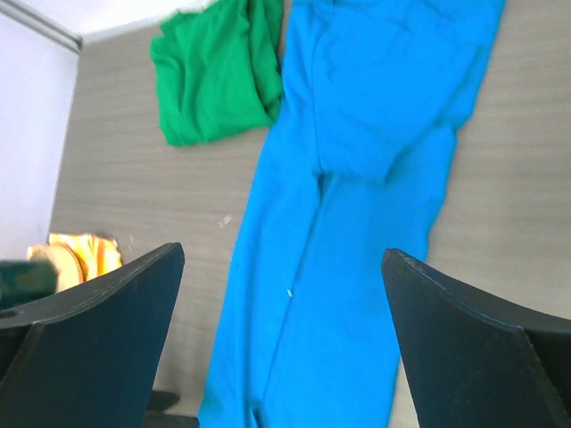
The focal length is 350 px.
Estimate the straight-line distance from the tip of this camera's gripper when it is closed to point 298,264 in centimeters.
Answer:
25.3

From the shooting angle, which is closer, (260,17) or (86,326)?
(86,326)

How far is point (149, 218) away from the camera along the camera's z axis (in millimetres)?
535

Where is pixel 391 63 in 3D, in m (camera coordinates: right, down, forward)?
(0.113, -0.163, 0.377)

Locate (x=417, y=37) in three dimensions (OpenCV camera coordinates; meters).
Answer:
(0.137, -0.186, 0.365)

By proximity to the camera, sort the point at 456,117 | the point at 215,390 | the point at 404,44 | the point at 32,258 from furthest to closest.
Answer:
the point at 32,258 > the point at 215,390 > the point at 404,44 > the point at 456,117

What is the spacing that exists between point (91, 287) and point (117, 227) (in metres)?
0.525

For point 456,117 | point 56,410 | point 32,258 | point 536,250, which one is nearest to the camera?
point 56,410

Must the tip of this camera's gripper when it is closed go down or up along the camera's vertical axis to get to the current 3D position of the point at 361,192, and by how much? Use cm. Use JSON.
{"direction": "up", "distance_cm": 4.1}

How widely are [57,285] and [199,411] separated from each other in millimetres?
347

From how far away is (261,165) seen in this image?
0.436 metres

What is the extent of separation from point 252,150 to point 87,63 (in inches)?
18.21

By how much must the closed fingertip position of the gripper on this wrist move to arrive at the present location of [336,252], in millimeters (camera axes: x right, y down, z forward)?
(57, 25, 230)

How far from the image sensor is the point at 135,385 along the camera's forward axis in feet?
0.345

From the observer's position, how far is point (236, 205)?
45.9cm

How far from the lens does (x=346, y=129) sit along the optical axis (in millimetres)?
391

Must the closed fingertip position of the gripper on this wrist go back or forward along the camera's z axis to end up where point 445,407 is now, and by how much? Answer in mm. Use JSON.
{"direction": "back", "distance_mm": 59}

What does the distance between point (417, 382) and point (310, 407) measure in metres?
0.302

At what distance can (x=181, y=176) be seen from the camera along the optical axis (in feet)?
1.687

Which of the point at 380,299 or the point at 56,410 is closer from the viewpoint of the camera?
the point at 56,410

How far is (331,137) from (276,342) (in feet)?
0.791

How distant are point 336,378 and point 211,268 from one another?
0.209 m

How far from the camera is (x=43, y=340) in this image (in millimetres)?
65

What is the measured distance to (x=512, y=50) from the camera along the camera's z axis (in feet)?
1.078

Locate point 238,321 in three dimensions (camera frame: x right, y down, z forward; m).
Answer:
(-0.058, 0.131, 0.423)

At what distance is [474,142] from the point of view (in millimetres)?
334

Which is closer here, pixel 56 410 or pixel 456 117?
pixel 56 410
